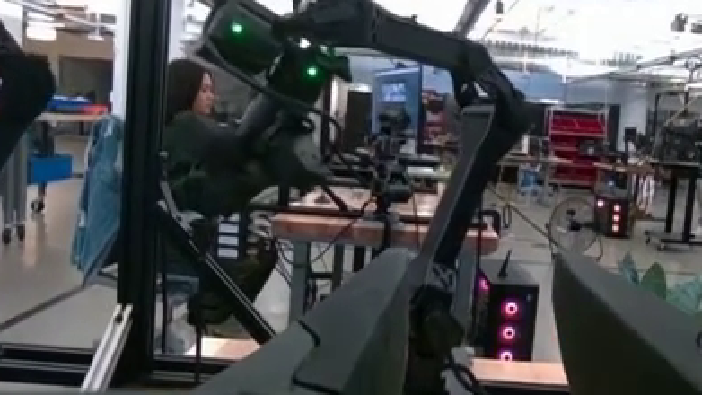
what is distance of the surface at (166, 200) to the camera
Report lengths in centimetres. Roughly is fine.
about 73cm
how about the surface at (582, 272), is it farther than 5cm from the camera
yes
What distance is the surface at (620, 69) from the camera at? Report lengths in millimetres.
about 5035mm
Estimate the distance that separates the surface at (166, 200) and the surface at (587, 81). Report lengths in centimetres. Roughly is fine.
about 522cm
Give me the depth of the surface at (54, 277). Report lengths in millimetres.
about 3652mm
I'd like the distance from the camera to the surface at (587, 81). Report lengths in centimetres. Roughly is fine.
about 521cm
